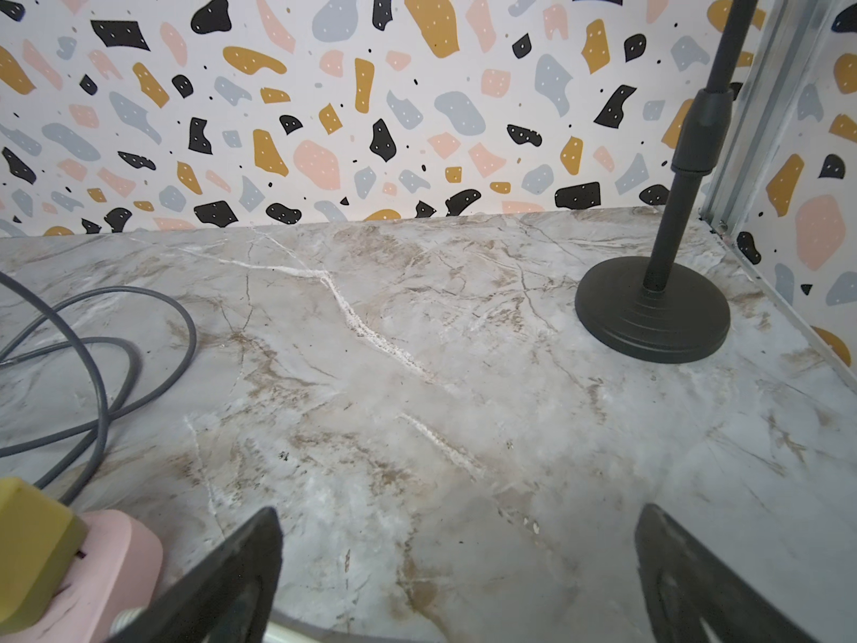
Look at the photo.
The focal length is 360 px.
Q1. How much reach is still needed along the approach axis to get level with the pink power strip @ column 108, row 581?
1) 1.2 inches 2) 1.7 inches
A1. 1)

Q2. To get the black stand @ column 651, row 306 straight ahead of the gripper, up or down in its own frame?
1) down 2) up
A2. 1)

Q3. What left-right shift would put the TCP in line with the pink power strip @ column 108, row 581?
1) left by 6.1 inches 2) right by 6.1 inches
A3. 1)

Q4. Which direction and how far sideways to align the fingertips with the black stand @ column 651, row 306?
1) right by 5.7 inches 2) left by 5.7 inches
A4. 1)

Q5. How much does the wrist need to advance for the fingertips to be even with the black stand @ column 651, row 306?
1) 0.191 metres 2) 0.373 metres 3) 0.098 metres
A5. 1)

